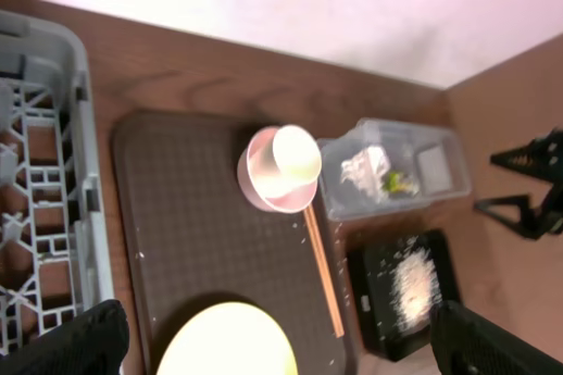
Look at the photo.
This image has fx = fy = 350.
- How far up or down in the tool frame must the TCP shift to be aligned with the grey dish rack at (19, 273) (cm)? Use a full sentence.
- The gripper's vertical error to the grey dish rack at (19, 273), expressed in its own frame, is 12.8cm down.
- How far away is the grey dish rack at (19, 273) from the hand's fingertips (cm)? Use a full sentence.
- The grey dish rack at (19, 273) sits 31.9cm from the gripper's fingertips.
